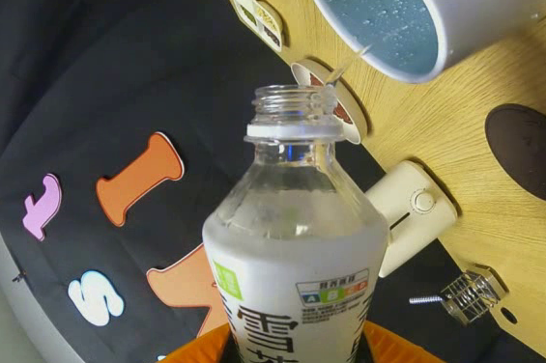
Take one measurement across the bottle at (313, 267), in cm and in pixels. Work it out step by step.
Physical span ≈ 5.6 cm
Edges: (202, 241), (376, 282)
Apparent span = √((376 - 202)² + (282 - 241)²) = 179 px
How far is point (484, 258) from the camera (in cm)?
45.3
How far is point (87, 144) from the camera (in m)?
0.821
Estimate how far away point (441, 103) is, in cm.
28.3
